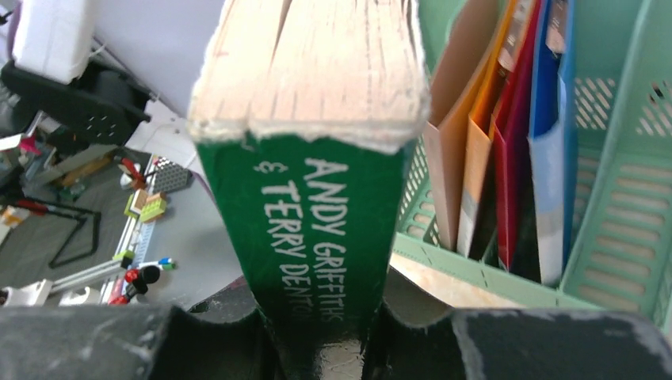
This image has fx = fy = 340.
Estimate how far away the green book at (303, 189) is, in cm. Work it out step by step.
Physical size ≈ 2.6 cm
Opposite edges: (211, 189), (402, 189)
Apparent size = 402 − 211 = 191 px
Depth = focal length × physical size / apparent size = 340 × 2.6 / 191 = 4.6 cm
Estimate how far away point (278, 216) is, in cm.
5.2
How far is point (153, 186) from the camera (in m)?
0.98
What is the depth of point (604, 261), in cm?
41.6
